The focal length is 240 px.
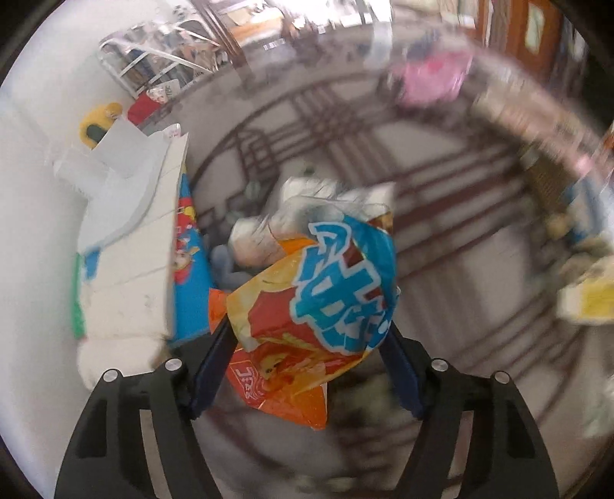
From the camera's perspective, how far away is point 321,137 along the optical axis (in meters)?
0.21

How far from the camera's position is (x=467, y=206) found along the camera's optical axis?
0.16 meters

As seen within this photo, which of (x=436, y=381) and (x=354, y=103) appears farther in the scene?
(x=354, y=103)

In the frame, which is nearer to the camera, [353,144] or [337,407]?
[337,407]

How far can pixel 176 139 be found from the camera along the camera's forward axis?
24.3cm

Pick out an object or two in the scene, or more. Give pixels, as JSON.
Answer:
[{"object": "white wall", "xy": [35, 230]}]

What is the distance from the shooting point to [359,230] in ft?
0.26

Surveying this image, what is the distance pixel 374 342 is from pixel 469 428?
5.54 inches

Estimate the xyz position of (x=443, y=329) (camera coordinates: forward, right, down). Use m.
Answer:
(0.141, 0.096, 0.050)

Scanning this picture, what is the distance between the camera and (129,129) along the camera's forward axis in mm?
180

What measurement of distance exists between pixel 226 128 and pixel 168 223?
0.15m

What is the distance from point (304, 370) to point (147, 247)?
0.19 metres

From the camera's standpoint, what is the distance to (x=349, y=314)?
8.0cm

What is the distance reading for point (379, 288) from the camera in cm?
7.7

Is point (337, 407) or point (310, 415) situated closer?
point (310, 415)

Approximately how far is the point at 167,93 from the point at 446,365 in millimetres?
926

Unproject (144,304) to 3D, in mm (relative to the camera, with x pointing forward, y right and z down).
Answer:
(172, -145, 40)

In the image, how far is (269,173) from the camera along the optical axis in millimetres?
214
